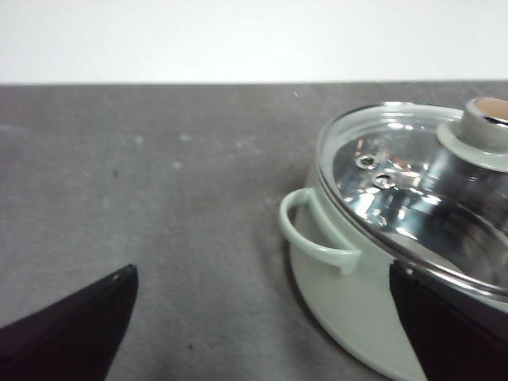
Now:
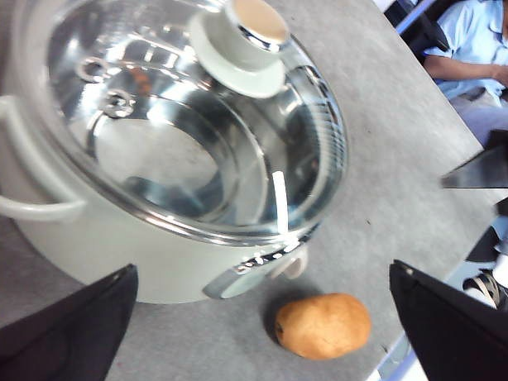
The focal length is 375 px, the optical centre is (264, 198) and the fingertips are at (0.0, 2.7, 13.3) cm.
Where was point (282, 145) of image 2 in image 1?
out of view
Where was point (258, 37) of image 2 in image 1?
[504, 121]
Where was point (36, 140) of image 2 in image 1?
[328, 208]
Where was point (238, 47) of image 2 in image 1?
[486, 134]
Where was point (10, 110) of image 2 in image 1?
[312, 195]
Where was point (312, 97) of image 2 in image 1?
out of view
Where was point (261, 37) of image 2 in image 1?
[507, 121]
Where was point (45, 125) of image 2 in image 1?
[335, 195]
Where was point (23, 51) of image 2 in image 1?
[321, 157]
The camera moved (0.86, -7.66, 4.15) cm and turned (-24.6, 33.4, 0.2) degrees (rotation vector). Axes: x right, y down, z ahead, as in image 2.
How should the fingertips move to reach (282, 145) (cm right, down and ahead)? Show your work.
Same point in image 1: out of view, so can't triangulate
Estimated depth ≈ 36.5 cm
Right of the camera = (x - centre x) * depth / focal length = (282 - 264) * 36.5 / 375 = 1.8 cm
Down from the camera = (y - centre y) * depth / focal length = (145 - 198) * 36.5 / 375 = -5.2 cm
Offset = (right, down, depth) - fingertips = (1.8, -5.2, 36.5) - (0.0, 2.7, 13.3) = (1.8, -7.9, 23.2) cm
Is that point where the fingertips would close? no
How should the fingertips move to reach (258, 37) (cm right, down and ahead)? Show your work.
Same point in image 1: (504, 121)
Lens distortion: small
Corrected for the turn = (504, 121) rotated by (24.6, -33.4, -0.2) degrees = (274, -46)
Shift in y = -46 - 37 = -83 px
Pixels from centre = -46 - 198 = -244 px
Depth = (focal length * move down - pixels from centre * move ahead) / shift = (375 * (-7.66) - (-244) * 4.15) / (-83) = (-2872.5 - (-1012.6)) / (-83) = -1859.9 / (-83) = 22.4 cm
Right of the camera = (x - centre x) * depth / focal length = (258 - 264) * 22.4 / 375 = -0.4 cm
Down from the camera = (y - centre y) * depth / focal length = (37 - 198) * 22.4 / 375 = -9.6 cm
Offset = (right, down, depth) - fingertips = (-0.4, -9.6, 22.4) - (0.0, 2.7, 13.3) = (-0.4, -12.3, 9.1) cm
Is that point where the fingertips would close? no
